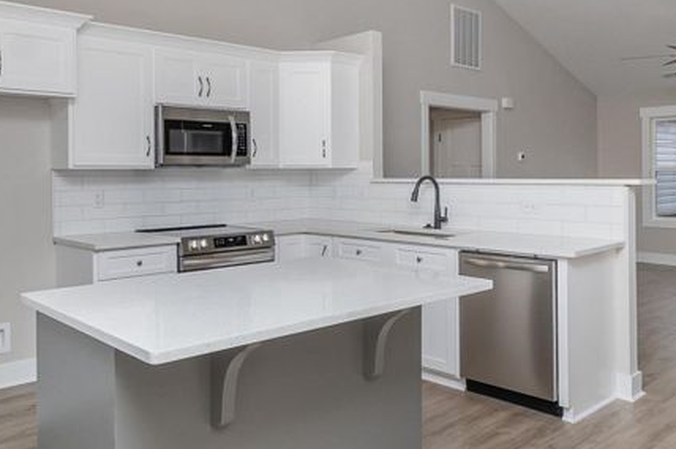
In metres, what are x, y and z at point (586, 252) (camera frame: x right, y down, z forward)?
(1.28, 0.14, 3.39)

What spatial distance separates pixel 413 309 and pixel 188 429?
97 cm

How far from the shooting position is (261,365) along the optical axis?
6.94ft

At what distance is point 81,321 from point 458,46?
6.03 meters

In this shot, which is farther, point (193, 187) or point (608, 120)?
point (608, 120)

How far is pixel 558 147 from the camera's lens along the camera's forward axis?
857 centimetres

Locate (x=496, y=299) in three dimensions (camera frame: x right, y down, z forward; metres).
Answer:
(0.88, 0.41, 3.66)

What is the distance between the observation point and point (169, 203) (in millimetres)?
4815

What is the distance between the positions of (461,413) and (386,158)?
10.4 feet

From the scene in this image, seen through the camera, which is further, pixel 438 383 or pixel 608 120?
pixel 608 120

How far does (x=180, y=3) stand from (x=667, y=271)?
679 centimetres

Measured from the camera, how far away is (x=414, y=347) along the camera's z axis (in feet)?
8.65

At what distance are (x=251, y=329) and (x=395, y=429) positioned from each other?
1108 mm

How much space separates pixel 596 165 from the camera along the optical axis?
9429 mm

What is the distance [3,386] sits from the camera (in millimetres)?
4021

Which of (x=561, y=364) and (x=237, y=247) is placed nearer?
(x=561, y=364)

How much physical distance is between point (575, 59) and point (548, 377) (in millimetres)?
6053

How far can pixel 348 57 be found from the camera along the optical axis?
524 cm

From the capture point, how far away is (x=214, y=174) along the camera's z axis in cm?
509

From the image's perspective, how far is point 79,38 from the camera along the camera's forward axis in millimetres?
3921

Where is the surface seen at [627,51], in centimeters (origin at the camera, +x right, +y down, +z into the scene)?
(351, -210, 783)

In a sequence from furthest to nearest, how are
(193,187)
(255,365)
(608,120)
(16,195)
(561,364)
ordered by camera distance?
(608,120)
(193,187)
(16,195)
(561,364)
(255,365)

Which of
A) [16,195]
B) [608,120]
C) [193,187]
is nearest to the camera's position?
[16,195]
